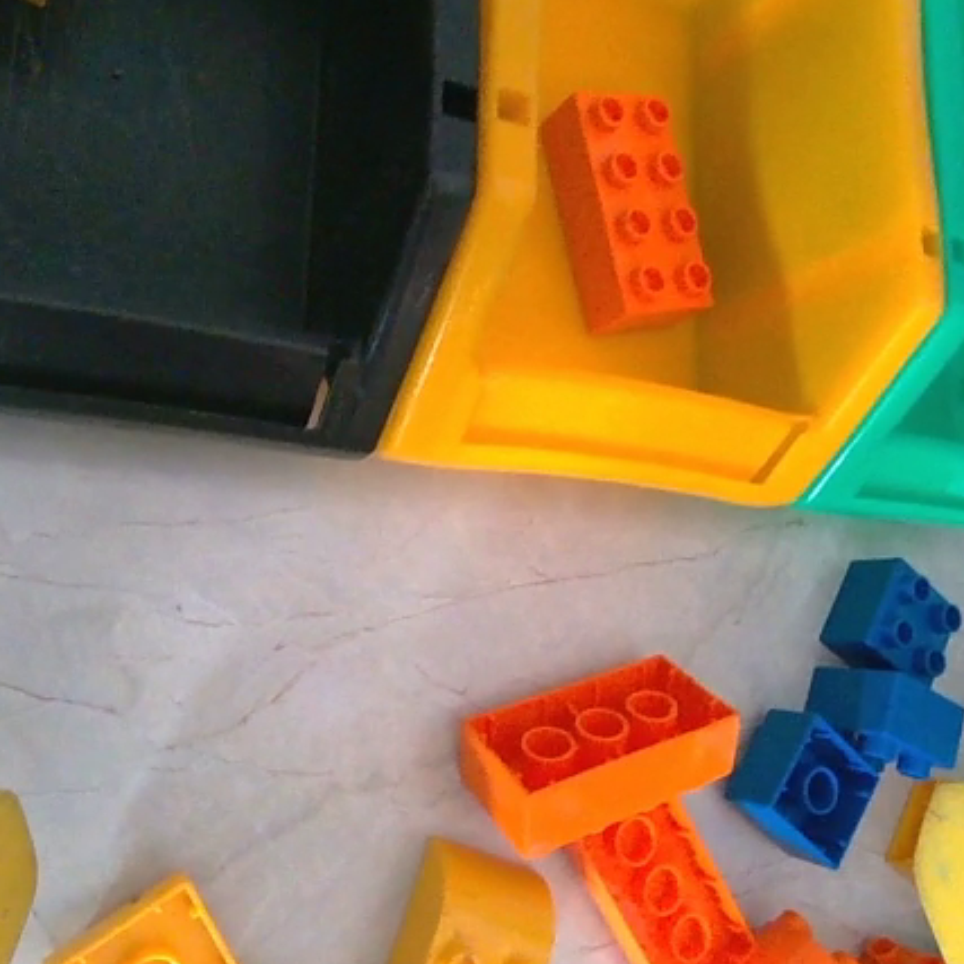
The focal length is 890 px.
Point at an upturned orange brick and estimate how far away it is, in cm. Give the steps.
Position in the image: (603, 750)
Opposite edges: (479, 794), (732, 709)
Size in the image = √((732 - 479)² + (794 - 709)²) = 267 px
Real size ≈ 6.8 cm
Depth = focal length × real size / size in the image = 890 × 6.8 / 267 = 22.7 cm
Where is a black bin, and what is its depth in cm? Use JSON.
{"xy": [95, 362], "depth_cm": 16.8}
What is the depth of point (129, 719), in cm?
19.5
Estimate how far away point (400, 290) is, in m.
0.168
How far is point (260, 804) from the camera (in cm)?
20.5
